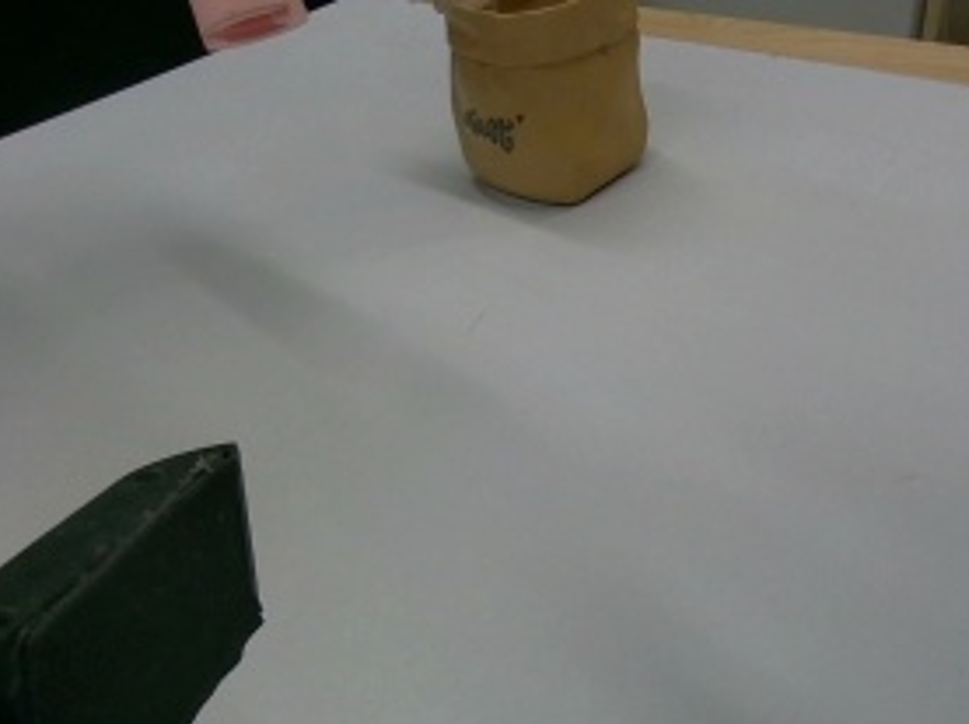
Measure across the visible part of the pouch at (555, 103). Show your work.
Physical size: about 7.7 cm
Edge pixels: (453, 103), (641, 103)
Size in pixels = 641 - 453 = 188 px
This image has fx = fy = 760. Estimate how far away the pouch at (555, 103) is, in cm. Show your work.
Depth = focal length * physical size / size in pixels = 760 * 7.7 / 188 = 31.1 cm
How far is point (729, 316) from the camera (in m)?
0.249
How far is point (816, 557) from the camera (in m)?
0.178
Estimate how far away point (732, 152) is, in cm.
32.9
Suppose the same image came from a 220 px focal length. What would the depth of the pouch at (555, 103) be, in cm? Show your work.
Depth = focal length * physical size / size in pixels = 220 * 7.7 / 188 = 9.0 cm
